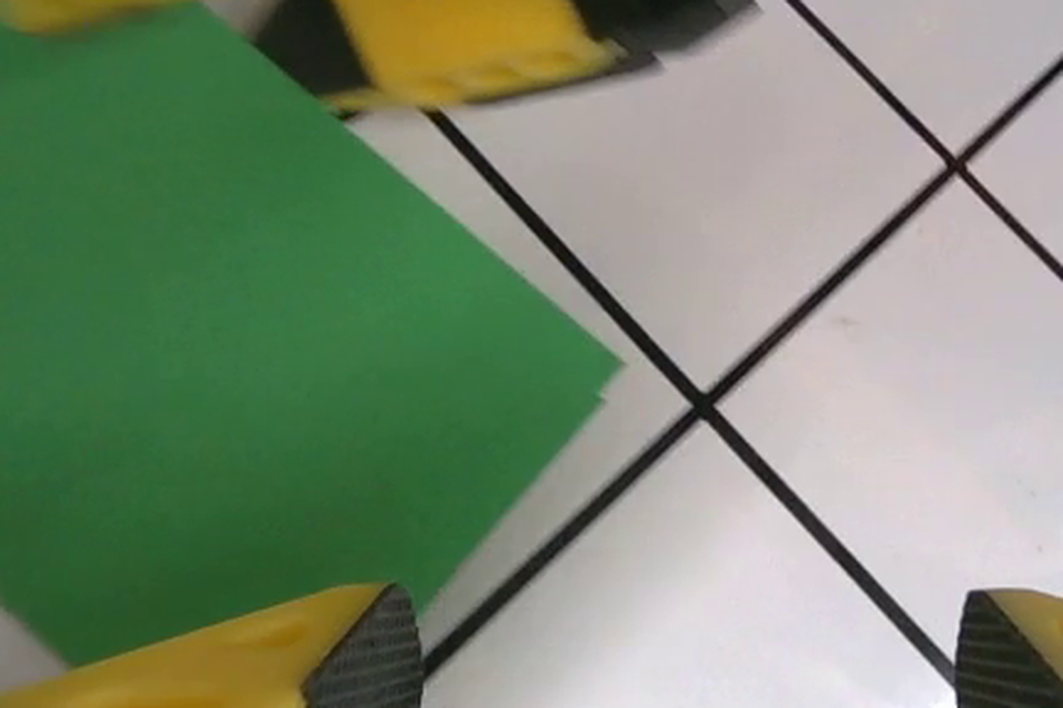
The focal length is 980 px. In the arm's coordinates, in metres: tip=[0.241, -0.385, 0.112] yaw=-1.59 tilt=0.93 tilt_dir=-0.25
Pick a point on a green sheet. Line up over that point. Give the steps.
Green sheet: pixel (212, 377)
Where the gripper would land: (523, 679)
Gap right in the image ≈ -0.059 m
Gap up in the image ≈ 0.044 m
Image right, in the arm's axes = (cos(yaw), sin(yaw)) = (cos(-1.59), sin(-1.59)) = (-0.019, -1.000)
Image up, in the arm's axes = (-sin(yaw), cos(yaw)) = (1.000, -0.019)
Move = gap right × image right + gap up × image up = -0.059 × (-0.019, -1.000) + 0.044 × (1.000, -0.019) = (0.045, 0.058) m
Goal = tip + move = (0.241, -0.385) + (0.045, 0.058) = (0.286, -0.327) m
Distance to move = √(0.045² + 0.058²) = 0.073 m
Already lined up (within 0.02 m)? 0.073 ≥ 0.02, so no
